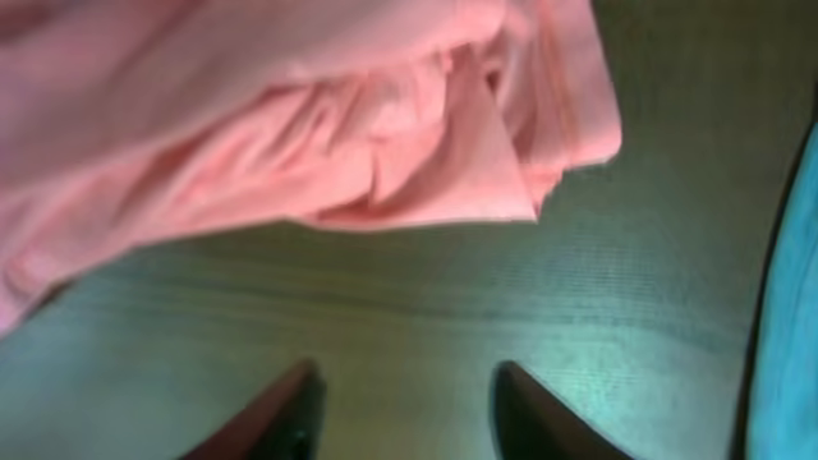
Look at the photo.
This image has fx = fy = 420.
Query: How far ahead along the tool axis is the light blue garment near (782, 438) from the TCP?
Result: Around 3.0 in forward.
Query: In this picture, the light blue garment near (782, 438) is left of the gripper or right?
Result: It's right for the light blue garment near (782, 438).
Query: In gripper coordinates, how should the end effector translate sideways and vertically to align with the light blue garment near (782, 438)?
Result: The gripper should go 7.6 in right and 4.5 in down.
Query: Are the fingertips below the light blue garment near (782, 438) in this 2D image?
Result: No.
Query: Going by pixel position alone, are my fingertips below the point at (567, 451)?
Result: No.
